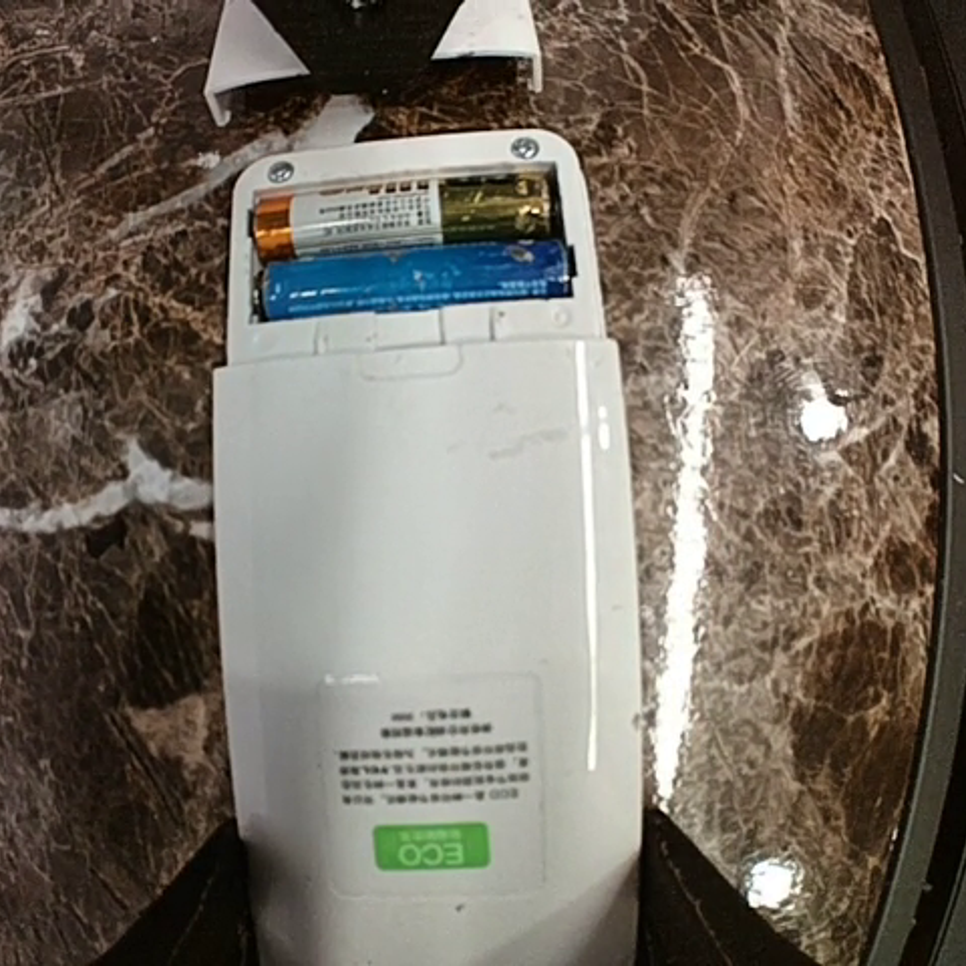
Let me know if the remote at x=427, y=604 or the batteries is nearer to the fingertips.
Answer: the remote
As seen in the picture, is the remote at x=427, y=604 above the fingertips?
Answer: yes
